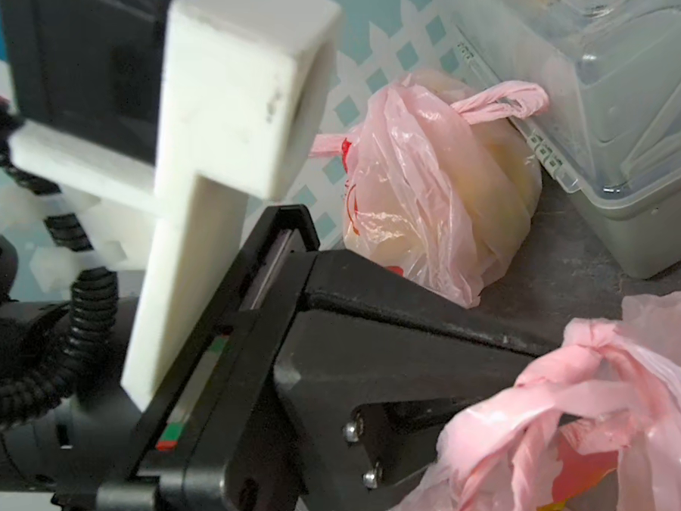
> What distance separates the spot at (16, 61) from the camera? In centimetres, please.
I'd say 10 cm.
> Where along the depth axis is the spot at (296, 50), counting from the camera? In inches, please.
That's 3 in.
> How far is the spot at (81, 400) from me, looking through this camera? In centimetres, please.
It's about 16 cm away.
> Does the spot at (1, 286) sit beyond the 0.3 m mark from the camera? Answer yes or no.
no
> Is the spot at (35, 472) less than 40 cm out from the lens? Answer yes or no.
yes
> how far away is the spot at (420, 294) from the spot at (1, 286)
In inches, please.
About 4 in apart.
